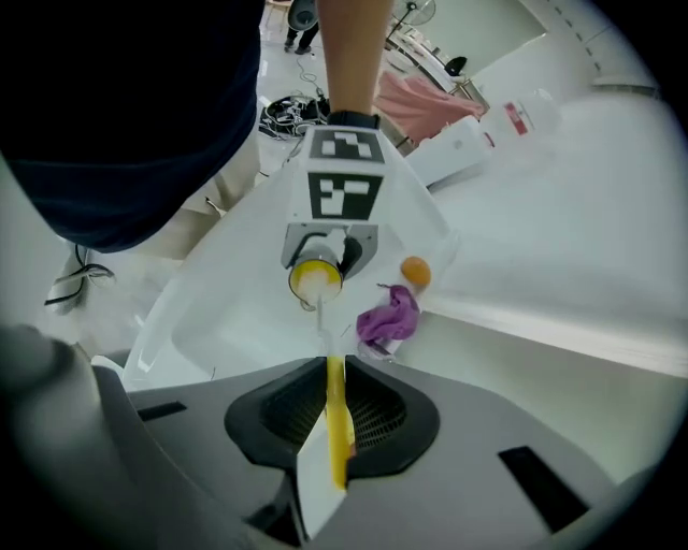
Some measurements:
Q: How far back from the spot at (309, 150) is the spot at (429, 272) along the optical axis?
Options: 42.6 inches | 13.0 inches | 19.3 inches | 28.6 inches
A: 13.0 inches
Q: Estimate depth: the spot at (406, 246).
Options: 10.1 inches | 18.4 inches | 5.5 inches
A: 18.4 inches
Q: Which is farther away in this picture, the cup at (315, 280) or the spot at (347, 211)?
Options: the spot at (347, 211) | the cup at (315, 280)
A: the cup at (315, 280)
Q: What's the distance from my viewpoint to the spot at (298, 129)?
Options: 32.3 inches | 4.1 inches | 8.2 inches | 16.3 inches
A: 32.3 inches
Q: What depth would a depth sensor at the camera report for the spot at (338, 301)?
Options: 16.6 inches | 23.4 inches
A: 16.6 inches
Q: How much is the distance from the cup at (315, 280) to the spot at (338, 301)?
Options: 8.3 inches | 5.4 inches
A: 8.3 inches
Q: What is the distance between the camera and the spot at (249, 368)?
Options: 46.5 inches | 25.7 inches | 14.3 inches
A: 14.3 inches
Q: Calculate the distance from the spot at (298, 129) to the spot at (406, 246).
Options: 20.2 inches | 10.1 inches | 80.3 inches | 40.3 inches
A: 40.3 inches
